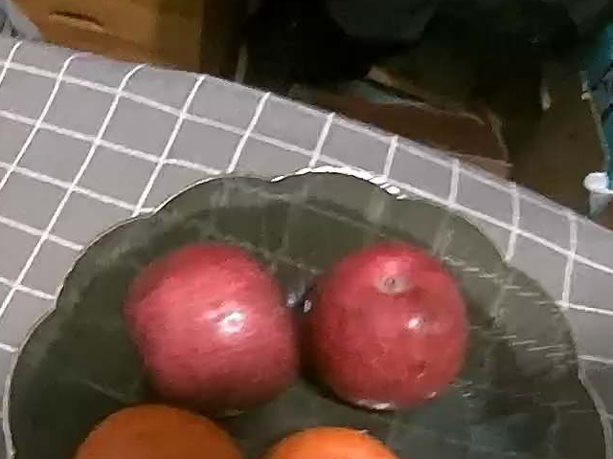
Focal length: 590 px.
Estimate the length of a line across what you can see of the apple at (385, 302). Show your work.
Real size ≈ 7.0 cm
Opposite edges: (385, 241), (385, 409)
Size in the image = 409 - 241 = 168 px
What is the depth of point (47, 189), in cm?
30.8
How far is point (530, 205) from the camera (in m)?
0.32
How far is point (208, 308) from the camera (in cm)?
21.5
